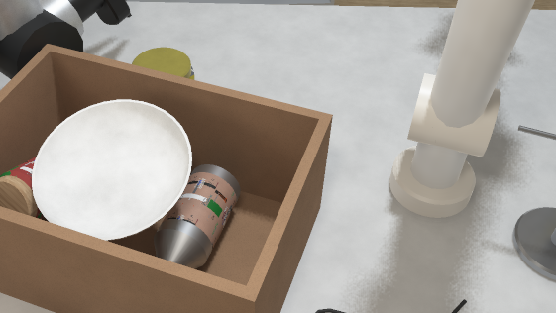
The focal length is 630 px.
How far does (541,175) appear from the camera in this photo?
2.977ft

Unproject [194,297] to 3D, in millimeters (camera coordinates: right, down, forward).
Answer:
(-78, 132, 588)

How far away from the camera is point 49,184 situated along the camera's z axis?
27.74 inches

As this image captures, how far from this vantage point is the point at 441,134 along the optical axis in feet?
2.48

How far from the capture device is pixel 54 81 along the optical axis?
81.8cm

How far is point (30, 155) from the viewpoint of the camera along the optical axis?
0.81m

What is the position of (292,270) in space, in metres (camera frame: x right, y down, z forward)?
(0.017, 0.136, 0.750)

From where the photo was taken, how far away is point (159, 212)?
0.69m

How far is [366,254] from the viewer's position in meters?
0.80

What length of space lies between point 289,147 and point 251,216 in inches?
4.76

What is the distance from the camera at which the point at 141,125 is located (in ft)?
2.45
